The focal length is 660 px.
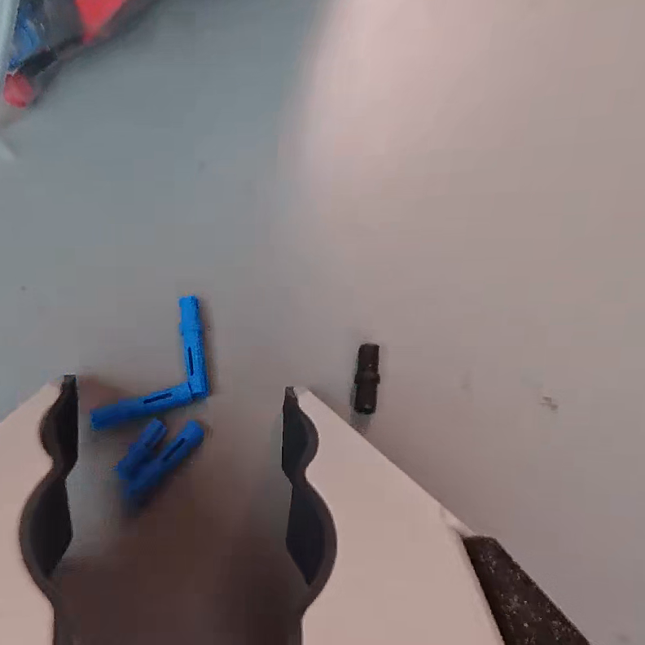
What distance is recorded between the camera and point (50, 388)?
0.392 feet

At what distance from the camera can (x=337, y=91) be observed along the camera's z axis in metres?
0.19

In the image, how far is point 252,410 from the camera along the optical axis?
154 mm

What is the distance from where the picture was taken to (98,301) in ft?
0.52

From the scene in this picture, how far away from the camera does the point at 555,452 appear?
164mm

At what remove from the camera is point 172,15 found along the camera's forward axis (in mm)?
193

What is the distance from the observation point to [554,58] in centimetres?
20.8

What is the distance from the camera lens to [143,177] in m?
0.17

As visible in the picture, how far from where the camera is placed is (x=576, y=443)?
6.55 inches
